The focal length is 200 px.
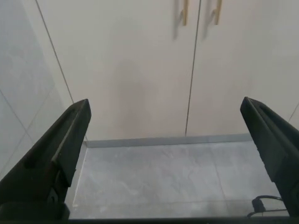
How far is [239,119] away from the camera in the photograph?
0.785m

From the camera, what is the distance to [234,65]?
2.048ft

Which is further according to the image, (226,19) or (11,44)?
(226,19)

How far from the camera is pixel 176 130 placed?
0.803 metres

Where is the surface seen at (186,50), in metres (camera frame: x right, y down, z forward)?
(0.106, -0.177, 0.588)

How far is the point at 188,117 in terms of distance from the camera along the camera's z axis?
759 mm

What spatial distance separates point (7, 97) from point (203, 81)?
1.747ft

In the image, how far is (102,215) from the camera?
27.61 inches

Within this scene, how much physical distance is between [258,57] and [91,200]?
74.3cm

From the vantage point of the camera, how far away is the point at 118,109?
2.347 feet

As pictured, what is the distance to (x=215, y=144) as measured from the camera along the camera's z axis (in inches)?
36.56

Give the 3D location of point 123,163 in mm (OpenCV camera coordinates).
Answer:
(-111, 219, 858)

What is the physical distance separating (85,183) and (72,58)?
475mm

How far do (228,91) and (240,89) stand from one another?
41mm

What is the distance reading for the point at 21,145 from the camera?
462 millimetres

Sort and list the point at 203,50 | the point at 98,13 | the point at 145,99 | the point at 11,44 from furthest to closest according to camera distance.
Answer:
1. the point at 145,99
2. the point at 203,50
3. the point at 98,13
4. the point at 11,44

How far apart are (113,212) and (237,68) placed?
63.7 cm

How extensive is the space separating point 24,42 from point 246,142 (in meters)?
0.924

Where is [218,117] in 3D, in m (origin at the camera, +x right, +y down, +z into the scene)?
(0.261, 0.023, 0.770)

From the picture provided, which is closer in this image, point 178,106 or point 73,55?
point 73,55

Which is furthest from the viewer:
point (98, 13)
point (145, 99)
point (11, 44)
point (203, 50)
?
point (145, 99)

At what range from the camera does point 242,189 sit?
76.2cm
